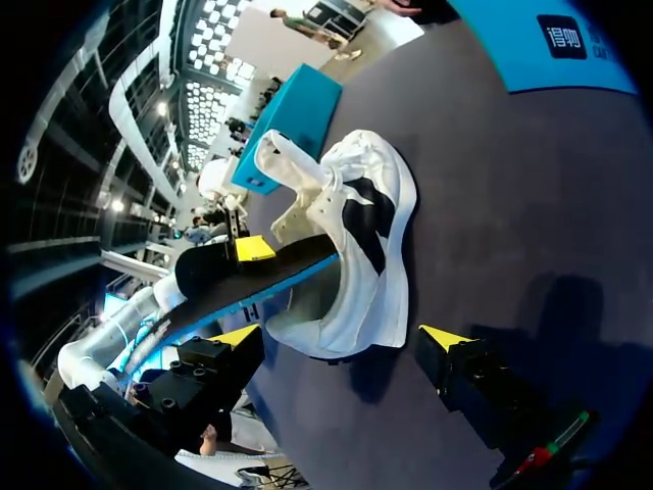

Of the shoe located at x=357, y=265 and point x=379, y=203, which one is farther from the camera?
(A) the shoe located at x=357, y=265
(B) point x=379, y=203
(B) point x=379, y=203
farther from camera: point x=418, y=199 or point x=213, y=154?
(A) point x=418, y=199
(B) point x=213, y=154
(B) point x=213, y=154
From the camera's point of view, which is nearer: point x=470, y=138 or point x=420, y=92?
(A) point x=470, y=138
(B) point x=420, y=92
(A) point x=470, y=138
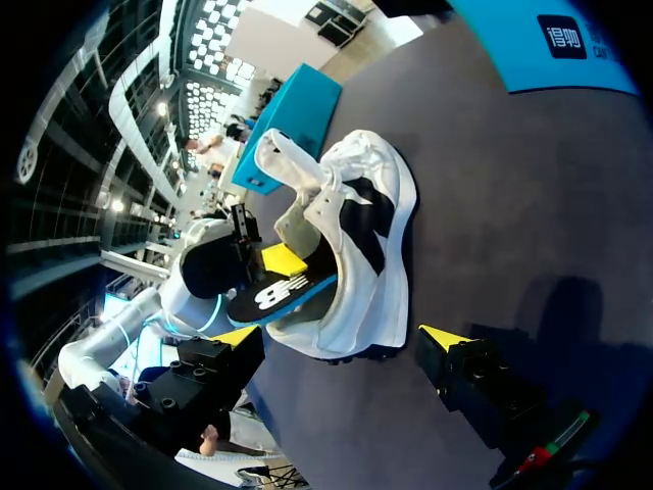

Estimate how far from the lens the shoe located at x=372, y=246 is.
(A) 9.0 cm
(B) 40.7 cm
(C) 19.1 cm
(C) 19.1 cm
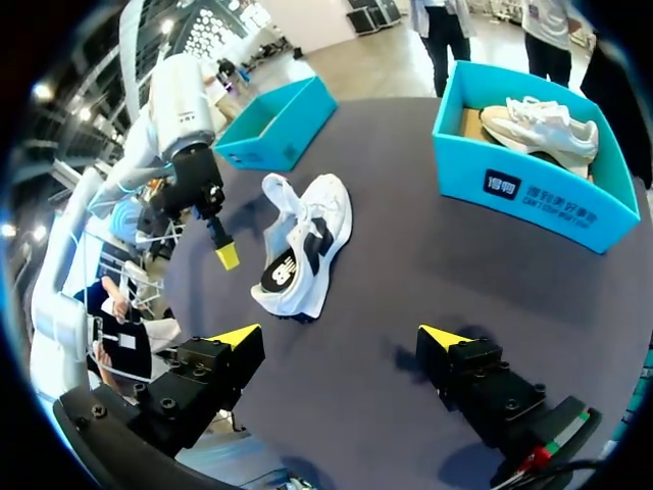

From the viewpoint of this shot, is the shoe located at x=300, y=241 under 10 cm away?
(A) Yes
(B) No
(B) No
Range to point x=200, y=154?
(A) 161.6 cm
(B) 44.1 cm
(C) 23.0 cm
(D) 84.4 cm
(C) 23.0 cm
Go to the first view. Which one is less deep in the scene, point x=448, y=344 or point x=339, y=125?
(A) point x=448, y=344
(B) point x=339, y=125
(A) point x=448, y=344
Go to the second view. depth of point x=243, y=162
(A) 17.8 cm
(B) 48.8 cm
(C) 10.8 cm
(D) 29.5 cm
(B) 48.8 cm
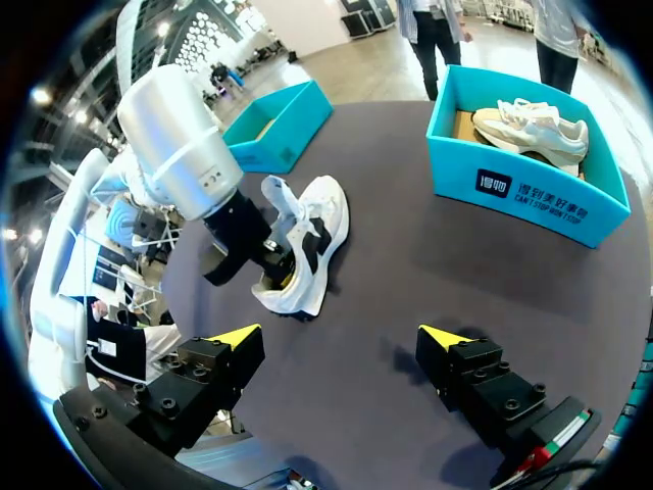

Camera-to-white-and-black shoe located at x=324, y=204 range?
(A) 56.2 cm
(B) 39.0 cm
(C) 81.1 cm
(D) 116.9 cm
(B) 39.0 cm
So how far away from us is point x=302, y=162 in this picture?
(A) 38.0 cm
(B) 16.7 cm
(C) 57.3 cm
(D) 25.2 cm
(C) 57.3 cm
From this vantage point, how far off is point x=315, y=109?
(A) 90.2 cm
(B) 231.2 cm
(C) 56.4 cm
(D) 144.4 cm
(C) 56.4 cm
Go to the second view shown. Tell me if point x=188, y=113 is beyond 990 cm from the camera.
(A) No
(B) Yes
(A) No
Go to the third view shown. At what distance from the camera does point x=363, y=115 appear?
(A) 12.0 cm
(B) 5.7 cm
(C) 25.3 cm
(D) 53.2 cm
(D) 53.2 cm
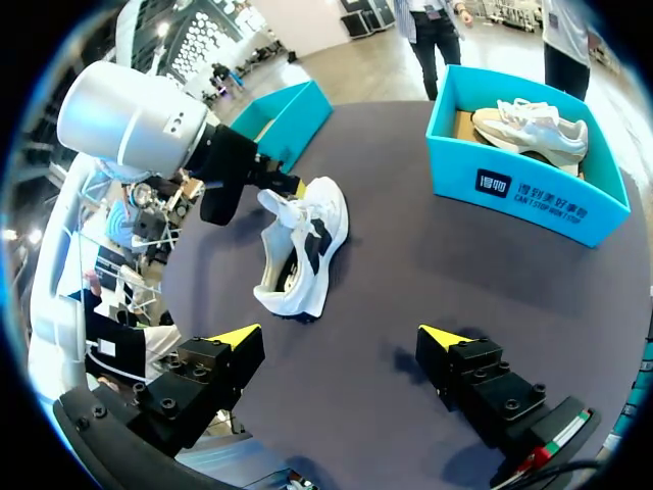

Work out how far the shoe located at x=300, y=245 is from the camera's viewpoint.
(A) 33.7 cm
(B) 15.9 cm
(A) 33.7 cm
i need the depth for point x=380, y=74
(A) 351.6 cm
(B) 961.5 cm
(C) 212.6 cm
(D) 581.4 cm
(C) 212.6 cm
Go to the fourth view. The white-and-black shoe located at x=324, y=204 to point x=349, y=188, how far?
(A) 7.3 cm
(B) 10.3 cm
(B) 10.3 cm
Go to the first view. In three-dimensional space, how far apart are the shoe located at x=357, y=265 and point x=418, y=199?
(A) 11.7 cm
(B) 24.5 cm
(A) 11.7 cm
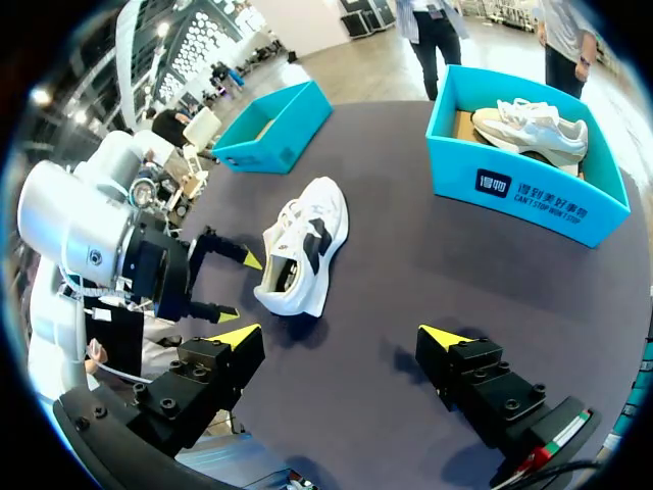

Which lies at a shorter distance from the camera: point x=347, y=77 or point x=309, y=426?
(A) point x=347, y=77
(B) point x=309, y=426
(B) point x=309, y=426
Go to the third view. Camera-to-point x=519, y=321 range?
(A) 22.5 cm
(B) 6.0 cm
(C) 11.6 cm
(A) 22.5 cm
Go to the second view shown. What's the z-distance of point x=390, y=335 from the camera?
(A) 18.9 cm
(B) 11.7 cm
(A) 18.9 cm
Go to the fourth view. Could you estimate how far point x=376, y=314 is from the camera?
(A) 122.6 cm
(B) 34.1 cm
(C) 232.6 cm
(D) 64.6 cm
(B) 34.1 cm
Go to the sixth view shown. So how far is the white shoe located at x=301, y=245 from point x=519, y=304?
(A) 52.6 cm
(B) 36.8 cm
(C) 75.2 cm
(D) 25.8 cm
(B) 36.8 cm
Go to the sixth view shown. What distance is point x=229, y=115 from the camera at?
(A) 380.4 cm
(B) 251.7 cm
(A) 380.4 cm
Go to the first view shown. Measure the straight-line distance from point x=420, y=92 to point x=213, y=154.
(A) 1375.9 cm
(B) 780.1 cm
(B) 780.1 cm
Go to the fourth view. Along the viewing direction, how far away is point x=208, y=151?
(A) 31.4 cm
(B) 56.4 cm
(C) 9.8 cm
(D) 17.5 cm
(D) 17.5 cm
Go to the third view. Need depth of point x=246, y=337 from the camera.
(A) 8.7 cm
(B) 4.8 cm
(A) 8.7 cm
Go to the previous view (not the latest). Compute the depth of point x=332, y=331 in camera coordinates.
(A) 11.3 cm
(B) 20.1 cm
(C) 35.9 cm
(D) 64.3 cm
(C) 35.9 cm
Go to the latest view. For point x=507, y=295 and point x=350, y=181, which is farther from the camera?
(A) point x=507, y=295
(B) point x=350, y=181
(B) point x=350, y=181
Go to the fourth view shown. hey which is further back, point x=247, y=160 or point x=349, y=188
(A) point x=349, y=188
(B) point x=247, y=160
(B) point x=247, y=160
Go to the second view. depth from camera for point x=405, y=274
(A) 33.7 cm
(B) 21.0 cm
(B) 21.0 cm
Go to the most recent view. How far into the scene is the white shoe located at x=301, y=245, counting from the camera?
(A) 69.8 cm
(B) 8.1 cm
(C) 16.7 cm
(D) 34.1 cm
(D) 34.1 cm
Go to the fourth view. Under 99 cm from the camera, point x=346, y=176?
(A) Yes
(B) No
(A) Yes
